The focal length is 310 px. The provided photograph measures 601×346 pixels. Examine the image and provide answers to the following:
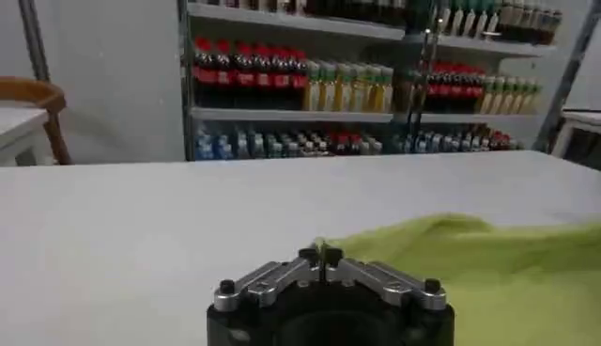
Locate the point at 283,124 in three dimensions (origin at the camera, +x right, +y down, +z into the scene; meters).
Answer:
(-0.090, -0.255, 1.514)

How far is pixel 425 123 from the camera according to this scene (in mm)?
1750

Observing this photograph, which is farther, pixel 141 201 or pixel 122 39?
pixel 122 39

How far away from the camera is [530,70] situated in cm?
206.5

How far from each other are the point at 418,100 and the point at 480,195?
3.114 feet

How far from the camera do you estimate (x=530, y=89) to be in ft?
5.549

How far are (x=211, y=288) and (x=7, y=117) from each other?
705 millimetres

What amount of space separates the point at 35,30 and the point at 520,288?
75.05 inches

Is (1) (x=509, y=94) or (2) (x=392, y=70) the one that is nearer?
(2) (x=392, y=70)

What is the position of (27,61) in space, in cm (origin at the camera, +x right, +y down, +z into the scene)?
(-124.8, -52.5, 140.4)

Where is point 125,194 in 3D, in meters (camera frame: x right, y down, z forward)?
(-0.226, 0.022, 0.396)

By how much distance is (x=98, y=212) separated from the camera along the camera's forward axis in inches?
13.94

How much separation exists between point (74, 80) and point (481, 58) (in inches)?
89.08

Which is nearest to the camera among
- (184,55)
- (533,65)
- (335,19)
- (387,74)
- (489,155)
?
(489,155)

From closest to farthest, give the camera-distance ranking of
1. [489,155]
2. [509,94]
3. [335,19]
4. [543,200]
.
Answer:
[543,200], [489,155], [335,19], [509,94]

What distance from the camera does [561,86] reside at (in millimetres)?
2234

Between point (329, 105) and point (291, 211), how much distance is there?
1.009 meters

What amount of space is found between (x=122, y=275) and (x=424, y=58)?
4.396 feet

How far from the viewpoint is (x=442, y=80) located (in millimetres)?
1489

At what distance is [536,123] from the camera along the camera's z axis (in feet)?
7.661

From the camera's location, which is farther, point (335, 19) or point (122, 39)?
point (122, 39)

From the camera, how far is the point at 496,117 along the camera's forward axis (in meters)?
1.655

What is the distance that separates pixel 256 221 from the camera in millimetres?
366
